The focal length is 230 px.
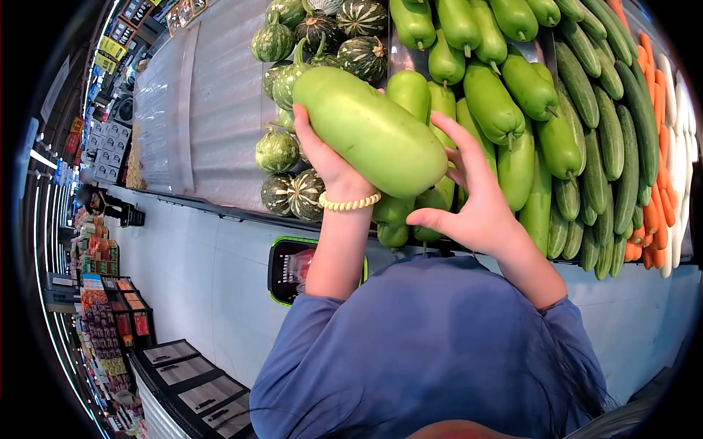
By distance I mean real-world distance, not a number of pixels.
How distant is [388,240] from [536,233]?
28.1cm

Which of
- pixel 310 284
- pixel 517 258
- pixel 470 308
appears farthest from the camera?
pixel 310 284

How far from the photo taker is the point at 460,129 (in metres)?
0.162

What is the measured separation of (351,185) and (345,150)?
45mm

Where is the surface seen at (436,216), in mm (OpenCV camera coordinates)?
(62, 3, 181)

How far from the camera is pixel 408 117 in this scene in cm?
18.1

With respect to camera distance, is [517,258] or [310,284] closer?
[517,258]

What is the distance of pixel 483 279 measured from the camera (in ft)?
0.803

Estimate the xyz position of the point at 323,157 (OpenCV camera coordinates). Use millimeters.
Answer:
(-40, -57, 225)

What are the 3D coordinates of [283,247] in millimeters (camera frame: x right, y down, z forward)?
(-437, 190, 1189)

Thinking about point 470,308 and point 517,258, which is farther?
point 470,308

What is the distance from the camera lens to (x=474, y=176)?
0.558 feet

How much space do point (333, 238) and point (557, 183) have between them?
0.414m

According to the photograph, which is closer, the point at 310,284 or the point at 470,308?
the point at 470,308

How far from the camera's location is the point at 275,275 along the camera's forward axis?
116.2 cm

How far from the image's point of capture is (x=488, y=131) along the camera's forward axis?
0.273m

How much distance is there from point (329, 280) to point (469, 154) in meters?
0.237

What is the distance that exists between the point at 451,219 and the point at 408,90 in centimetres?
23.2

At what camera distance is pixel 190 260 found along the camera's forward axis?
195.5 cm

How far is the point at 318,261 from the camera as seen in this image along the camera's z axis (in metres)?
0.312

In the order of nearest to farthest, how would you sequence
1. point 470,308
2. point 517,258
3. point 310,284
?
point 517,258, point 470,308, point 310,284

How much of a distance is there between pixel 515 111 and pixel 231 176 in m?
0.763

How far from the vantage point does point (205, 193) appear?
70.1 cm
